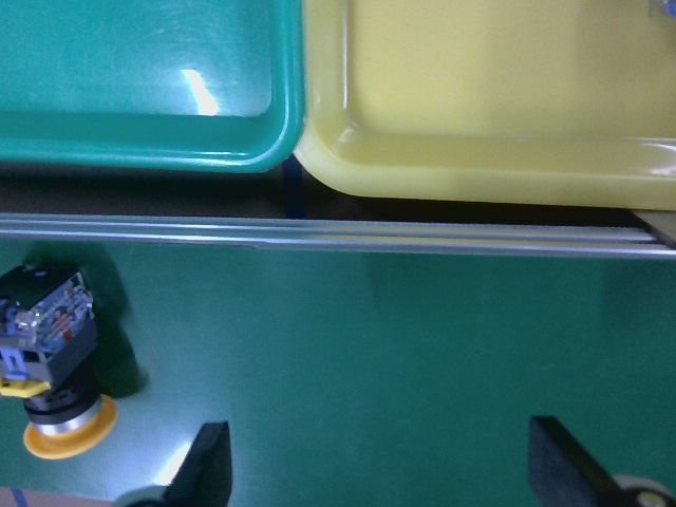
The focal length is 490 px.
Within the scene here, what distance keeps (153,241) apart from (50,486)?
0.168 meters

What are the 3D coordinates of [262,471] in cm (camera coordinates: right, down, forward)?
(-3.7, 10.5, 23.6)

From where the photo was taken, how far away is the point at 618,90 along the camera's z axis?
211 millimetres

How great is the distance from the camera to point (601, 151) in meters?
0.213

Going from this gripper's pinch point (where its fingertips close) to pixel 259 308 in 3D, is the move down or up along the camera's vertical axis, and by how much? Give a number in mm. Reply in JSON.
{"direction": "up", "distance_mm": 35}

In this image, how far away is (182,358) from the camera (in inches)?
8.61

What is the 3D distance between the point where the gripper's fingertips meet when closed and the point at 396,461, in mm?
74

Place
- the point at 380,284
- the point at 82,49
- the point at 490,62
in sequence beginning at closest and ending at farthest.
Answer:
the point at 380,284 < the point at 490,62 < the point at 82,49

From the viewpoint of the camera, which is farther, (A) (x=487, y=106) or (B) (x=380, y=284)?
(A) (x=487, y=106)

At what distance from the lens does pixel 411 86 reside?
0.729 ft

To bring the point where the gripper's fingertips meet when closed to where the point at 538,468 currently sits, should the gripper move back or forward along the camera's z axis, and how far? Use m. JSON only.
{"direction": "back", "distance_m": 0.021}

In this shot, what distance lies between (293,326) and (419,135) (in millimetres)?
106

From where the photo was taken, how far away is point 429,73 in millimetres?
219

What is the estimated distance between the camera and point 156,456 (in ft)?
0.799

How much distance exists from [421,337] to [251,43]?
0.488ft

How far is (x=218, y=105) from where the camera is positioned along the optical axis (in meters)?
0.234

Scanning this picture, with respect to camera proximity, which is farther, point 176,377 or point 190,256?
point 176,377

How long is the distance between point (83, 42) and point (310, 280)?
0.528 feet

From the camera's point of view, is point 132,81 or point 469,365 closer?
point 469,365

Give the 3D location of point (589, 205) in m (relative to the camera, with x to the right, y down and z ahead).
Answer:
(0.104, -0.020, 0.204)

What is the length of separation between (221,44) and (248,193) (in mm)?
72

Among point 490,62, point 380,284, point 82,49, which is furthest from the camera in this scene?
point 82,49

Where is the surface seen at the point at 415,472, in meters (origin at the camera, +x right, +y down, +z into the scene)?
(0.034, 0.100, 0.223)

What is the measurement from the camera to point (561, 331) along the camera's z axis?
188mm

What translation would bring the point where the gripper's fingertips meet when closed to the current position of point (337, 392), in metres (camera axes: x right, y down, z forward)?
(-0.013, 0.003, 0.053)

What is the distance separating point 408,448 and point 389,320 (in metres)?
0.065

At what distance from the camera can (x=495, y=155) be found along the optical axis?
21.3cm
